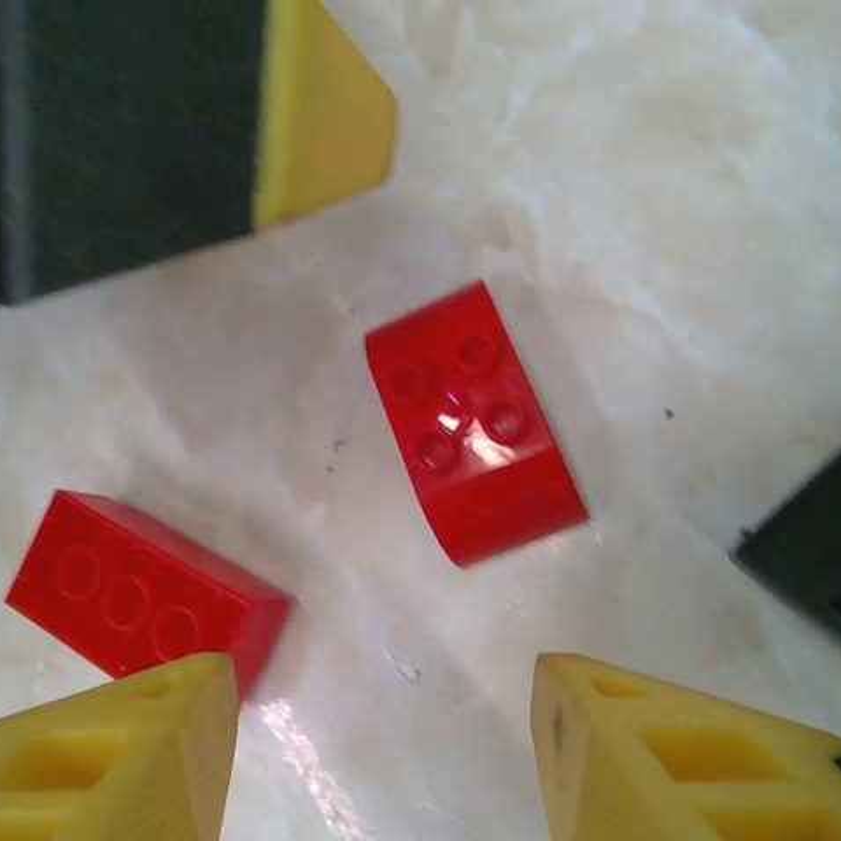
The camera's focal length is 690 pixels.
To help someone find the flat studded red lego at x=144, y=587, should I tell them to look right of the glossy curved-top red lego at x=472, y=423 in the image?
No
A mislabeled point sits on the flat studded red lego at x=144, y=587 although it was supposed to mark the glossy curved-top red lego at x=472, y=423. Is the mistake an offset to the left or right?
Left
